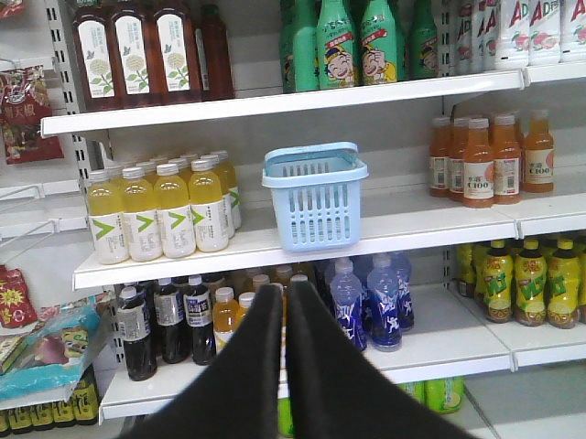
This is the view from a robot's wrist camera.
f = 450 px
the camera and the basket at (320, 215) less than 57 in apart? yes
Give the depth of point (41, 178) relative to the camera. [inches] 45.5 in
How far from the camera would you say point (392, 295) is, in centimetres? 100.7 cm
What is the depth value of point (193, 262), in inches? 34.7 in
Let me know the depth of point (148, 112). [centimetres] 80.7 cm
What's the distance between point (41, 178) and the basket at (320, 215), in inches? 29.8 in
